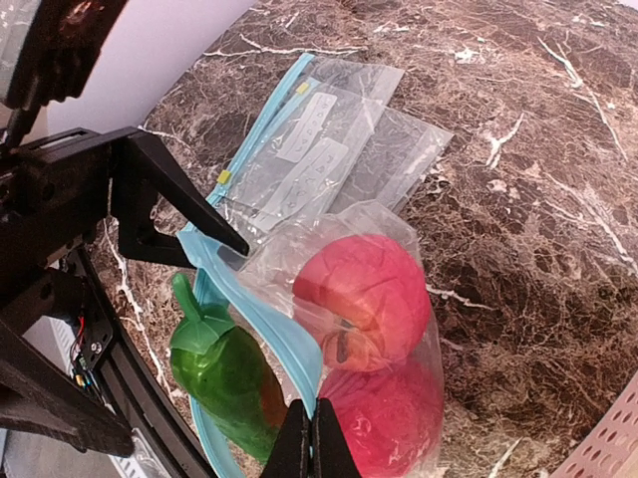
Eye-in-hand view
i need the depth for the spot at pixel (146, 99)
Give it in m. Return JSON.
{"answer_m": 0.495}
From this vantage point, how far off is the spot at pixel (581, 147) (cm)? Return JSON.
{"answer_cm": 22.1}
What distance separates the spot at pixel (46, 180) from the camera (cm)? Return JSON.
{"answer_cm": 9.9}
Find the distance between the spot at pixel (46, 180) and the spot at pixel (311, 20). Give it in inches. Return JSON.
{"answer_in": 17.1}
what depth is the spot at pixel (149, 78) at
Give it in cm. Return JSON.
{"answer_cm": 47.8}
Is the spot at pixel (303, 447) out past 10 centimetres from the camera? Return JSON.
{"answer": false}
